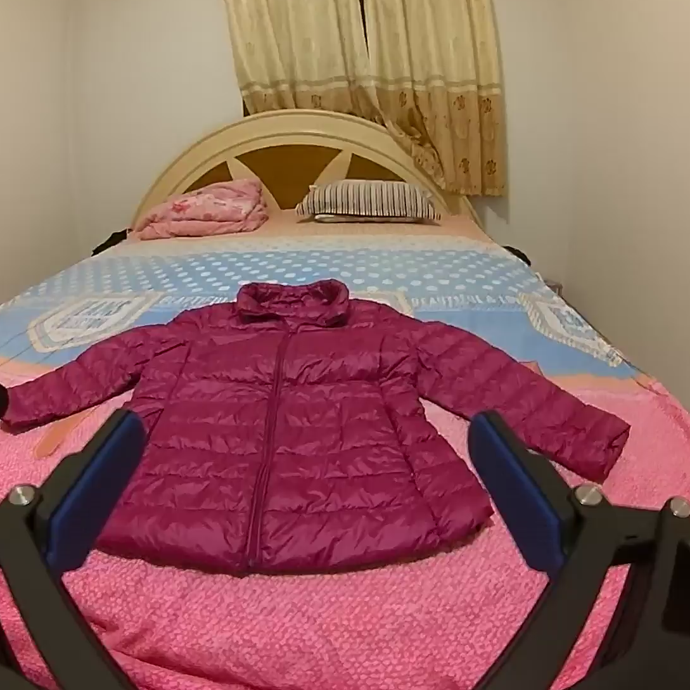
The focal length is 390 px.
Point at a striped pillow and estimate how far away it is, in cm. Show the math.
Position in the image: (368, 201)
Edges: (302, 200), (433, 201)
Span in pixels = sqrt((433 - 302)^2 + (201 - 200)^2) = 131 px
Physical span ≈ 57.2 cm
Distance = focal length * physical span / span in pixels = 390 * 57.2 / 131 = 170.3 cm
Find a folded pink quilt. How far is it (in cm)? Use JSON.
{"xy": [206, 209], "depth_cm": 162.6}
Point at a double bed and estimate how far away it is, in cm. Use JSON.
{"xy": [251, 618], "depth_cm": 22.7}
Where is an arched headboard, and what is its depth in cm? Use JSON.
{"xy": [301, 149], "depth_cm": 187.6}
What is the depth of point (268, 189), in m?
1.98
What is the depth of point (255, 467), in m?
0.37
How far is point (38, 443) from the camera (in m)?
0.41
